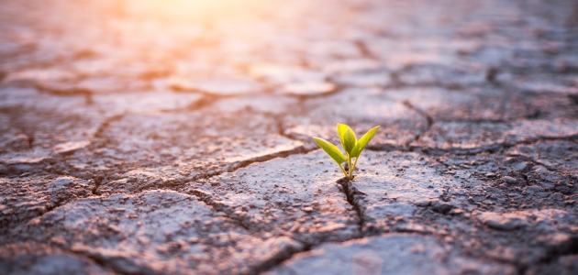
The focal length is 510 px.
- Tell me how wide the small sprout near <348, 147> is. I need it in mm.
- A grasp on the small sprout near <348, 147> requires a jaw opening of about 46 mm.
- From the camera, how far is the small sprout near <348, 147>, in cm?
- In this image, the depth of the small sprout near <348, 147> is roughly 41.8 cm.
